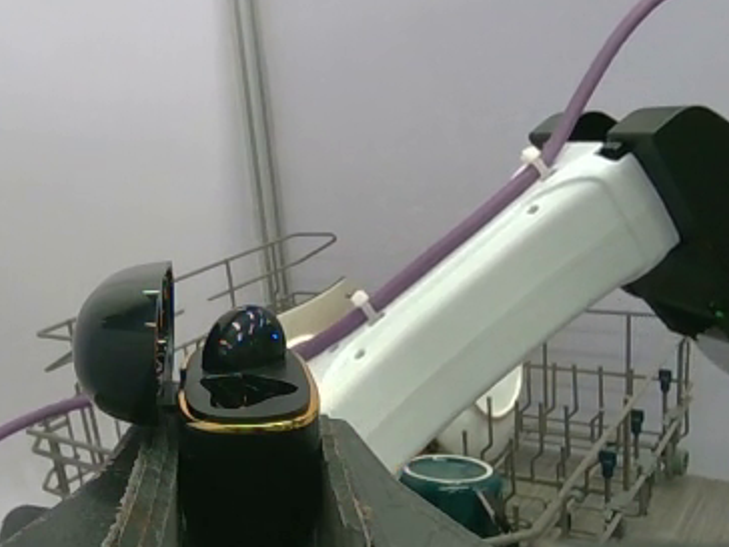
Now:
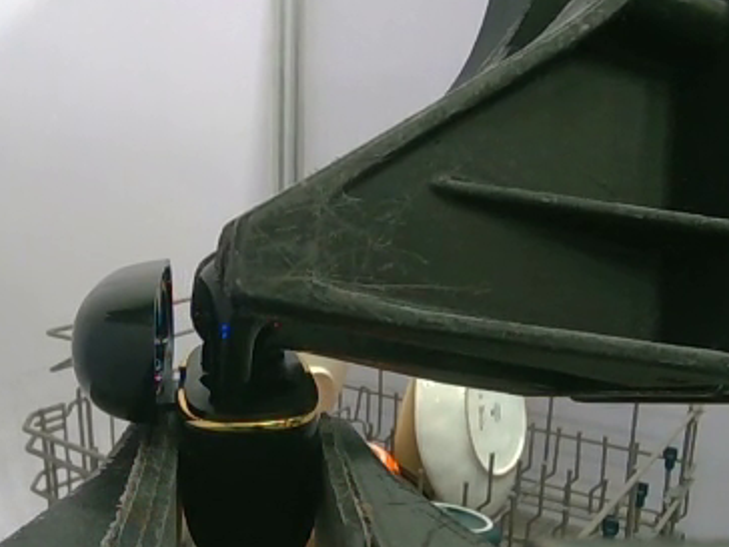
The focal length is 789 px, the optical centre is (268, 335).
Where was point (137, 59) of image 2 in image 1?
[91, 47]
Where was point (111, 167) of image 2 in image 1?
[80, 159]
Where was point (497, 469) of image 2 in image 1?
[496, 412]
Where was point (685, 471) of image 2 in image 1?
[683, 391]
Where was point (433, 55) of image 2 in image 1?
[389, 3]
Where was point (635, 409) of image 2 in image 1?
[628, 333]
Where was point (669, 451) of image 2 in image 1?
[664, 374]
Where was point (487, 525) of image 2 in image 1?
[488, 472]
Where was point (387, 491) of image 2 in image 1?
on the gripper
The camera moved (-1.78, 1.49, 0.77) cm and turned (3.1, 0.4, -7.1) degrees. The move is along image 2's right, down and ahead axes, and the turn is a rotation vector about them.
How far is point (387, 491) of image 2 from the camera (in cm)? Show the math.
In image 1: it moves with the camera, so can't triangulate
Depth ≈ 10.2 cm
